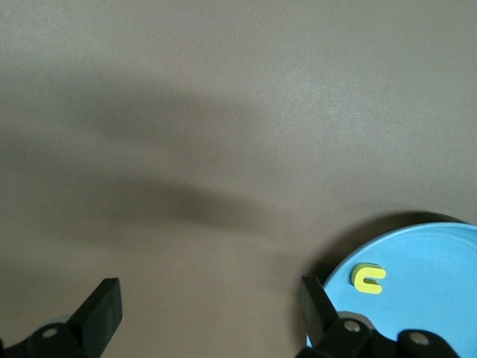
<question>Is the claw hovering to the left of the blue plate at <427, 255>? (Y/N)</question>
<answer>Y</answer>
<question>How must the blue plate at <427, 255> translate in the camera frame (left/right, up/down, forward/back) to arrive where the yellow letter at <368, 277> is? No need to be exact.</question>
<answer>47 mm left, then 20 mm down, then 6 mm forward</answer>
